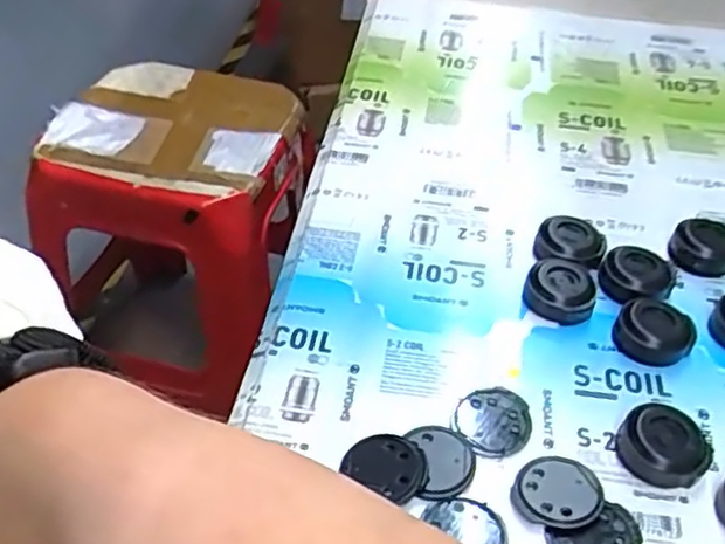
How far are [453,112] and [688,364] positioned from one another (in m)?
0.206

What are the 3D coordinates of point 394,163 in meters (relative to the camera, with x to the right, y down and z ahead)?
(0.017, -0.058, 0.418)

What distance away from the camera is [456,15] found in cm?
53.3

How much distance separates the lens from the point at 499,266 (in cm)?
36.0

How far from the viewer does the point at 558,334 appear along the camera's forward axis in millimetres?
330

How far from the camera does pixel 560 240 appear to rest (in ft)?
1.170

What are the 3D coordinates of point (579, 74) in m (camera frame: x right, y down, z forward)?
(0.136, -0.124, 0.489)

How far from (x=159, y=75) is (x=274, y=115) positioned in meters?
0.170

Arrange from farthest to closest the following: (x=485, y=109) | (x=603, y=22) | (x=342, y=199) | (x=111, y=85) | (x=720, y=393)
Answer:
(x=111, y=85), (x=603, y=22), (x=485, y=109), (x=342, y=199), (x=720, y=393)

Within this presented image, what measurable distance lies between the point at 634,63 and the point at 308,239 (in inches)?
10.49

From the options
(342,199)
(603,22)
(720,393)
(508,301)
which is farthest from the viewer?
(603,22)

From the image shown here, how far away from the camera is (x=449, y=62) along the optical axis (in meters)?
0.499

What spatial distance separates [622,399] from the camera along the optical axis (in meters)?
0.306

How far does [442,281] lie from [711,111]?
229 millimetres

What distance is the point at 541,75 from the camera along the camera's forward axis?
0.485m

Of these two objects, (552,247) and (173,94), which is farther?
(173,94)

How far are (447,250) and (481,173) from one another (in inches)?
2.54

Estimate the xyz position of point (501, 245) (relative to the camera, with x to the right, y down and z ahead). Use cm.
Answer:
(6.6, -1.3, 37.2)

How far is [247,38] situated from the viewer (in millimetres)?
2197

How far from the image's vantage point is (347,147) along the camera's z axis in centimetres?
42.4

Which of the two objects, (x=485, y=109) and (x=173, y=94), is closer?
(x=485, y=109)

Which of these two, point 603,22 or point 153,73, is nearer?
point 603,22

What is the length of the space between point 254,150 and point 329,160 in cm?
53.1
